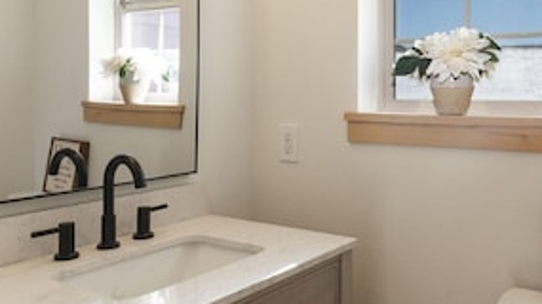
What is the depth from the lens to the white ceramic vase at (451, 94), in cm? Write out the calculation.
Opposite edges: (429, 87), (474, 87)
Real size parallel to the image plane ≈ 12.7 cm
Apparent size = 474 - 429 = 45 px
Focal length ≈ 540 px
Distance from the camera = focal length × real size / apparent size = 540 × 12.7 / 45 = 152.4 cm
